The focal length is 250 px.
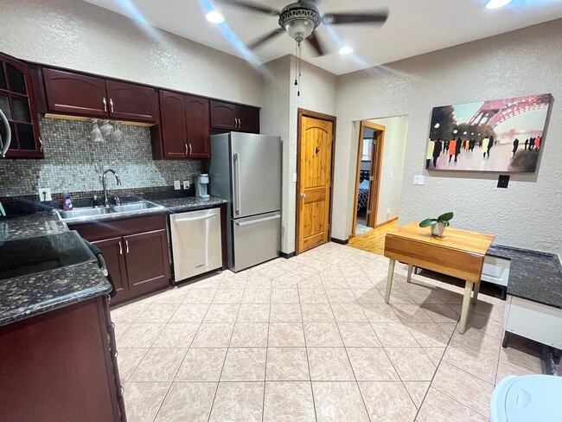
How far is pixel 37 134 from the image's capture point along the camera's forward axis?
2.01 meters

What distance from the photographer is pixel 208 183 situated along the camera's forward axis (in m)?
3.24

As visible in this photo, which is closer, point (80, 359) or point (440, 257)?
point (80, 359)

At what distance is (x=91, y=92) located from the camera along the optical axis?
2230mm

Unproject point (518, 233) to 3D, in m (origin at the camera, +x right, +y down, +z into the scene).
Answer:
(2.48, 0.23, 2.64)

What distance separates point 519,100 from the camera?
8.13 ft

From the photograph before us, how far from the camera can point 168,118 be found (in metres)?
2.72

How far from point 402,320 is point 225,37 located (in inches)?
130

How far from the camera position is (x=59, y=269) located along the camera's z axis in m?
1.10

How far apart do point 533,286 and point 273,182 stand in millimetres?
2626

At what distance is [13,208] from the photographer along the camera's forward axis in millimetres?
2162

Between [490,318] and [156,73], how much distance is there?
13.0 ft

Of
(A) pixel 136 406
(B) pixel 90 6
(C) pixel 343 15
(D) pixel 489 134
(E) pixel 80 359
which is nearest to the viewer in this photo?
(E) pixel 80 359

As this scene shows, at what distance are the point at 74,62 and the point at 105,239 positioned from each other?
152cm

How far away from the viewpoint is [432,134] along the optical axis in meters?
3.04

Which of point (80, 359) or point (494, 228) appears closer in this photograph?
point (80, 359)

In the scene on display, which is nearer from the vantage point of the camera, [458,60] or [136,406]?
[136,406]

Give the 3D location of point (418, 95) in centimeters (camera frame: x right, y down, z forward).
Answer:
(170, -143, 314)

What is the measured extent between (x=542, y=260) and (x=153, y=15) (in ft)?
14.0

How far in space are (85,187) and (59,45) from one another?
3.98 ft

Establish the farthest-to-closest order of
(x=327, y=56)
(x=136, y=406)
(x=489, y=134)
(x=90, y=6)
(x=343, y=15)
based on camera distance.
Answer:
(x=327, y=56), (x=489, y=134), (x=90, y=6), (x=343, y=15), (x=136, y=406)

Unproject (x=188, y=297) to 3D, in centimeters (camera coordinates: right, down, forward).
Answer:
(-94, 88, 258)

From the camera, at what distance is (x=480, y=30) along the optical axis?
8.15ft
